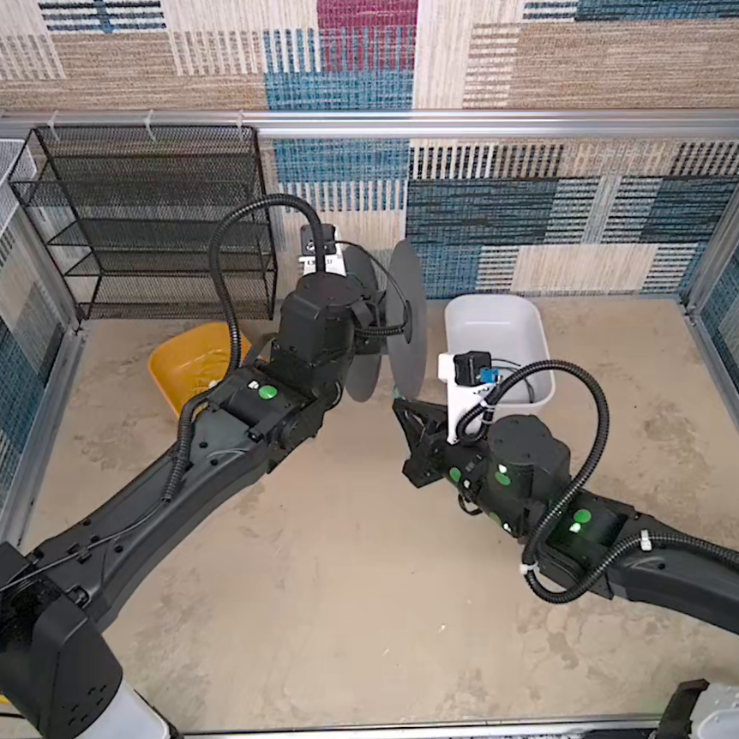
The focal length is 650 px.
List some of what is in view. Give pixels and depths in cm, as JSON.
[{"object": "black wire mesh shelf", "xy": [137, 223], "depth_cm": 112.4}]
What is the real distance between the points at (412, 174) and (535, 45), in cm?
26.5
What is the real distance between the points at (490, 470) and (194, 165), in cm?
72.6
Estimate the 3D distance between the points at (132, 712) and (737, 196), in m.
1.156
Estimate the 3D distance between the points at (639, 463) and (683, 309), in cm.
40.0
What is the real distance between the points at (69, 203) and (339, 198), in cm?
43.8
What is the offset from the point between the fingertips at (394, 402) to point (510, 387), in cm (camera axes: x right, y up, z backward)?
10.8, 2.1, 11.0
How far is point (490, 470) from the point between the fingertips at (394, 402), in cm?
18.5
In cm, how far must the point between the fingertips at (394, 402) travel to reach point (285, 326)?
22.7
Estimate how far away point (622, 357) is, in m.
1.159
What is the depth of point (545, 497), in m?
0.568
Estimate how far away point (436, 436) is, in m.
0.650
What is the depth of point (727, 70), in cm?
94.7
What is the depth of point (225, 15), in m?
0.865
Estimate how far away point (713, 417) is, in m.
1.081
